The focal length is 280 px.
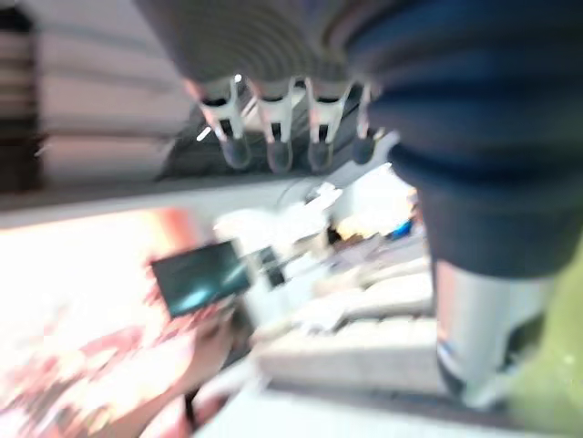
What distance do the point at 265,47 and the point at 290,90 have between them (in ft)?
0.105

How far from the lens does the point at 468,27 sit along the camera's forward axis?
0.122 ft

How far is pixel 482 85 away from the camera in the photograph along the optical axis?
42mm

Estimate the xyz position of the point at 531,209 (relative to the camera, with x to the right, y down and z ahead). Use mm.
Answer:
(40, -4, 49)

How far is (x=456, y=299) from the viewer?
90mm

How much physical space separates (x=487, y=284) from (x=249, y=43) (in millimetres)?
92

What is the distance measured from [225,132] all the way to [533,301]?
127 millimetres

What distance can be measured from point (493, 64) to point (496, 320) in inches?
3.01

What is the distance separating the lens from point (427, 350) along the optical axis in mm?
1294

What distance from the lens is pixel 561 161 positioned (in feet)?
0.144

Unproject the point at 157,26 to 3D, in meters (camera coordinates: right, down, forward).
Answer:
(-0.036, -0.054, 0.073)

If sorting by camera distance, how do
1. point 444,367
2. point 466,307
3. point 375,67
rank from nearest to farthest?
point 375,67 < point 466,307 < point 444,367

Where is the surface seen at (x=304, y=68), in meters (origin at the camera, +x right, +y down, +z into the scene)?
(0.002, -0.050, 0.085)

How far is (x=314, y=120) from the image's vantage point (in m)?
0.144

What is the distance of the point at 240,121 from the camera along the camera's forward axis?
5.16 inches

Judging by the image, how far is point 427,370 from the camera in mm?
1312

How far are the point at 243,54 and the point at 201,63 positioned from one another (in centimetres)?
1.4

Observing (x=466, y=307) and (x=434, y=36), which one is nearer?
(x=434, y=36)

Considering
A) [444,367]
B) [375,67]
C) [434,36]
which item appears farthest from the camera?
[444,367]

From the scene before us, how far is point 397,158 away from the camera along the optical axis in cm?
6.2

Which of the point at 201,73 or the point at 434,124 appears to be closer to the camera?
the point at 434,124

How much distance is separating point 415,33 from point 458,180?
0.026 meters
